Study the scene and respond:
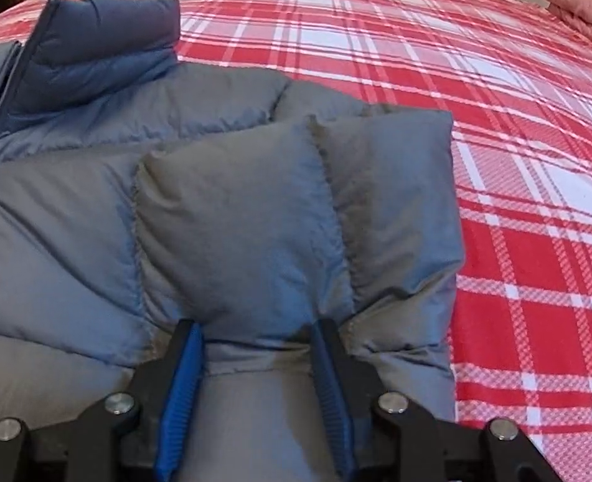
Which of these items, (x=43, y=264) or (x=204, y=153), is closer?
(x=43, y=264)

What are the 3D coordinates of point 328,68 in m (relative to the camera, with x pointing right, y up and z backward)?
(0.027, 0.129, -0.267)

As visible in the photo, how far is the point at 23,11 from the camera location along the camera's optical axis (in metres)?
0.47

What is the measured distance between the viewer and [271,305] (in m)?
0.11

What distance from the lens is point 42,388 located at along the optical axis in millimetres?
76

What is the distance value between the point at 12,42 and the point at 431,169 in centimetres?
28.1

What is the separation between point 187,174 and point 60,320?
59 mm

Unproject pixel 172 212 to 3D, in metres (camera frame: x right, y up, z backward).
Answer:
(-0.037, 0.008, -0.111)

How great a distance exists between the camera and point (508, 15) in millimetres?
550

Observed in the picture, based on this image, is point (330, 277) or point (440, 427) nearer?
point (440, 427)

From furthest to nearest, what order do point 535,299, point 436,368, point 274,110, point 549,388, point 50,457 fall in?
point 274,110 → point 535,299 → point 549,388 → point 436,368 → point 50,457

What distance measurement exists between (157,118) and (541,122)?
0.905ft

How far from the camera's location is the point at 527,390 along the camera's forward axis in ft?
0.38

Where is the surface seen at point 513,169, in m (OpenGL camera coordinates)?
(0.130, 0.041, -0.199)

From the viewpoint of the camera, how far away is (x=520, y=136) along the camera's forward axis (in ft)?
0.74

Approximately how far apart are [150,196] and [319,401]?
0.08 meters

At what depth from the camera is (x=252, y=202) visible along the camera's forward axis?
0.366ft

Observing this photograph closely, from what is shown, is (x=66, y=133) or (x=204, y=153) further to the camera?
(x=66, y=133)

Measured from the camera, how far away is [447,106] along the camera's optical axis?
0.24m

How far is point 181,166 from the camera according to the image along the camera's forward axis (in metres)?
0.12

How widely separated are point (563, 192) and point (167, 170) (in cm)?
21.6

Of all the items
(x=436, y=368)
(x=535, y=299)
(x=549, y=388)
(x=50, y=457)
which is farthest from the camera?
(x=535, y=299)

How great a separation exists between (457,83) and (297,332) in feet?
0.86
